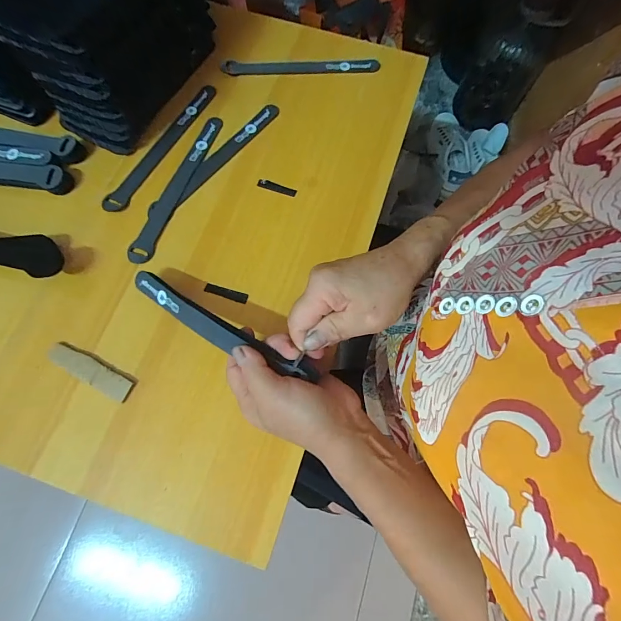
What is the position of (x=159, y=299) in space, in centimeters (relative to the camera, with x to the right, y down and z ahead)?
(-13.6, -1.0, 31.8)

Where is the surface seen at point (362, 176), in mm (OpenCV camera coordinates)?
(59, -152, 397)

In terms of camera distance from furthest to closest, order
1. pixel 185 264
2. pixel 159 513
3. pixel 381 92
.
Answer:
pixel 381 92 > pixel 185 264 > pixel 159 513

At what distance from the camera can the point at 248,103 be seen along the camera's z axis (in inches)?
16.96

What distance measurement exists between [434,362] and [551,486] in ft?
0.278

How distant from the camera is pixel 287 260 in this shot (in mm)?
364

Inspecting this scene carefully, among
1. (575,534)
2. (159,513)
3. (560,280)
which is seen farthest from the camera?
(159,513)

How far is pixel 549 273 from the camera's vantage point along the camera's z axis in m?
0.178

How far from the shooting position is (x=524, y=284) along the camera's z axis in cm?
18.9

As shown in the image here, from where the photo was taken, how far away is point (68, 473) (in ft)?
0.986

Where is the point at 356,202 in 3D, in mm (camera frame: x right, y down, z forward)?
(50, -119, 384)

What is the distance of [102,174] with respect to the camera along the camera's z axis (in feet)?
1.281

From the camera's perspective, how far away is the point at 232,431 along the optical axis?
316 mm

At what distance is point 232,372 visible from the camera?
0.284m

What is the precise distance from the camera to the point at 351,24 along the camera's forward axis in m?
0.721

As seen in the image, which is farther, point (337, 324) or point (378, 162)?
point (378, 162)

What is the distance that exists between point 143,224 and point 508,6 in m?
0.882

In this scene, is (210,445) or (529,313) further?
(210,445)

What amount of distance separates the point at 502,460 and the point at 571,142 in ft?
0.593

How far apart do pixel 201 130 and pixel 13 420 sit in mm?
352

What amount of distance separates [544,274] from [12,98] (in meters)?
0.528

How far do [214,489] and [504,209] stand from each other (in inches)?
11.91

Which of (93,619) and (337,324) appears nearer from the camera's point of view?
(337,324)
